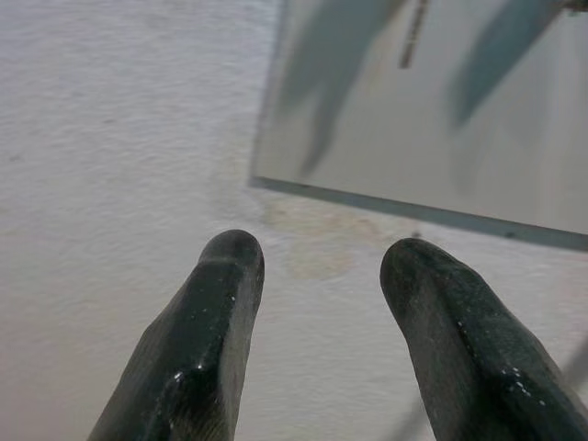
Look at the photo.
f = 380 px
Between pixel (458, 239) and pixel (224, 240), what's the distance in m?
0.153 metres
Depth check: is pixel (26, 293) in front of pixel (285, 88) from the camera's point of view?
no
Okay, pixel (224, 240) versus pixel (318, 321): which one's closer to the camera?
pixel (224, 240)
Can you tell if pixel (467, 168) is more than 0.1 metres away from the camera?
yes
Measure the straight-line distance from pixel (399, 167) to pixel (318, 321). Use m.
0.103 metres
